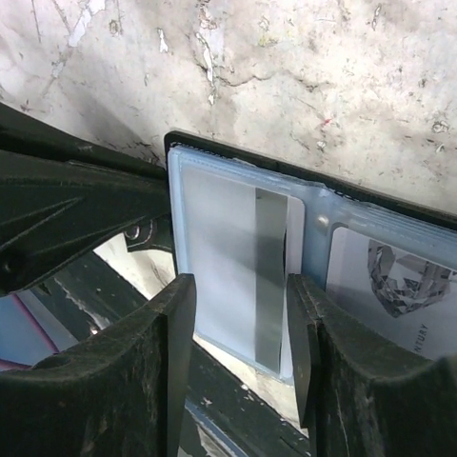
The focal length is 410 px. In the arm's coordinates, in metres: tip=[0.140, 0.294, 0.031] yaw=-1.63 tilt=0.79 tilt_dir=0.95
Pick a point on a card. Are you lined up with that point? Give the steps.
Card: at (435, 309)
Spot straight below the gripper: (261, 269)
Offset right in the image ≈ 0.064 m
Offset up in the image ≈ 0.015 m, after correcting for the viewing angle (in raw pixels, the point is below the landing spot)
Image right, in the arm's axes = (cos(yaw), sin(yaw)) = (cos(-1.63), sin(-1.63)) = (-0.059, -0.998)
Image up, in the arm's axes = (-sin(yaw), cos(yaw)) = (0.998, -0.059)
Move = offset right × image right + offset up × image up = 0.064 × (-0.059, -0.998) + 0.015 × (0.998, -0.059) = (0.011, -0.065) m
Goal = tip + move = (0.140, 0.294) + (0.011, -0.065) = (0.151, 0.229) m
Length of the move = √(0.011² + (-0.065)²) = 0.066 m
Lined up (within 0.02 m)? 0.066 ≥ 0.02, so no
